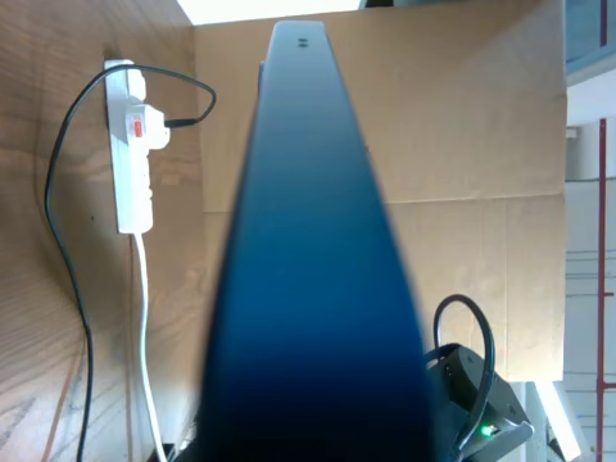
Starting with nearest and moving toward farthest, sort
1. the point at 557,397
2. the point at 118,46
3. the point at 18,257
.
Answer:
1. the point at 18,257
2. the point at 118,46
3. the point at 557,397

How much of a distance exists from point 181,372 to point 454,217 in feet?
2.065

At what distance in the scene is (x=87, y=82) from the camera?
0.447m

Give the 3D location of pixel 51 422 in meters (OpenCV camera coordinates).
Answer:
(-0.227, 0.171, 0.356)

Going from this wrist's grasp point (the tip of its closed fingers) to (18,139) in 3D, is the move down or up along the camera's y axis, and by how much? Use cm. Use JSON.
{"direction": "up", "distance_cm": 10.9}

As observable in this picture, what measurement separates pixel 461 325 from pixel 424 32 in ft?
2.063

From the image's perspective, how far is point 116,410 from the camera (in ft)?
1.573

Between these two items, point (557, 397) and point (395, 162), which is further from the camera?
point (557, 397)

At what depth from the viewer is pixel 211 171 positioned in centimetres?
91.4

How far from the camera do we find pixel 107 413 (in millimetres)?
454

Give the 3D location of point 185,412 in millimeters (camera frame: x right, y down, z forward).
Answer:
(-218, 322, 727)

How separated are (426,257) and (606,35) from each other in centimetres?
279.1

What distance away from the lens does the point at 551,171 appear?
35.05 inches

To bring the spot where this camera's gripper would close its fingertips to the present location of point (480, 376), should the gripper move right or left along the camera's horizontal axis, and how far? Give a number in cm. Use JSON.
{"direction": "right", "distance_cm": 12.6}

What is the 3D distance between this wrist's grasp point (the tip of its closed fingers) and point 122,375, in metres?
0.482

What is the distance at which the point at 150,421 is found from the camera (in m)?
0.565

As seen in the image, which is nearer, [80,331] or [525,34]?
[80,331]

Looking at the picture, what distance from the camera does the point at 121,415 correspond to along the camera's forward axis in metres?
0.491

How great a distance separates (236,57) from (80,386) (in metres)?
0.722

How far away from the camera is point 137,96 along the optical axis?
1.647ft

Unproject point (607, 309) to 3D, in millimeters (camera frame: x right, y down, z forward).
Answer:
(2189, 578, 3132)

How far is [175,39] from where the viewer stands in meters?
0.771

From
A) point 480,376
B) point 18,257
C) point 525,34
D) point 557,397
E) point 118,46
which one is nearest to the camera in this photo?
point 480,376

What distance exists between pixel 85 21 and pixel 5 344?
34.6 centimetres

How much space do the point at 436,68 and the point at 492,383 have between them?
75.1 cm

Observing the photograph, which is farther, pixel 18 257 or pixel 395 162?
pixel 395 162

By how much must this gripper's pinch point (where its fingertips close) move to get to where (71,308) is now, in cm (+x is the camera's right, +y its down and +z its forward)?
(-22.5, 4.2, 29.8)
